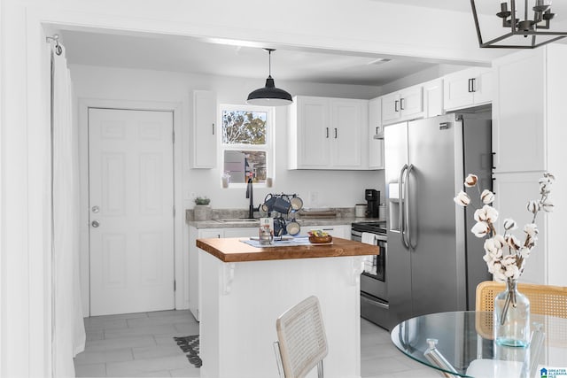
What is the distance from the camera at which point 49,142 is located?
2.86 meters

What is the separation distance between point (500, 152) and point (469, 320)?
5.59 feet

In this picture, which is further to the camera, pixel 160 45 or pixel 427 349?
pixel 160 45

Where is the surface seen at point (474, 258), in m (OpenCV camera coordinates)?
(1.39, 0.50, 3.76)

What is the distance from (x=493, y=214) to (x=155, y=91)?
4.42 m

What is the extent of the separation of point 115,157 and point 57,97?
2.33 meters

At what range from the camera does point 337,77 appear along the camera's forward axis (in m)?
5.84

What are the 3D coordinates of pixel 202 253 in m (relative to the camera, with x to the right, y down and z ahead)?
(-0.56, 0.45, 3.61)

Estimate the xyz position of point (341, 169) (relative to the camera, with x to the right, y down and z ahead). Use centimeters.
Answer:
(66, -22, 589)

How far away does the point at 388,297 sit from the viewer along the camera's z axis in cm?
460

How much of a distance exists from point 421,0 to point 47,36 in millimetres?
2315

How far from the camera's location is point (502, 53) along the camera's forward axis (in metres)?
3.82

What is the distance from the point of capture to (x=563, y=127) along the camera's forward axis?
3.18 metres

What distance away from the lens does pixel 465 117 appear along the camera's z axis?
147 inches

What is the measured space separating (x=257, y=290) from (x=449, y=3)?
227cm

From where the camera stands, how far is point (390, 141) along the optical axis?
4.52m

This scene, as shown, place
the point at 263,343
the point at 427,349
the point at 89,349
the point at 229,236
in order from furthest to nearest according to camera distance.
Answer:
the point at 229,236, the point at 89,349, the point at 263,343, the point at 427,349

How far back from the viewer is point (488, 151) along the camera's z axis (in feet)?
12.3

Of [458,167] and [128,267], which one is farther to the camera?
[128,267]

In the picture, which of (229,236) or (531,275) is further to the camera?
(229,236)

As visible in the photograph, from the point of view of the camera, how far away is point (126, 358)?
3975mm

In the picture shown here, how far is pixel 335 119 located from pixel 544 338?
414 cm

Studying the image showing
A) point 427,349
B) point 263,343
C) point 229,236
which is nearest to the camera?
point 427,349
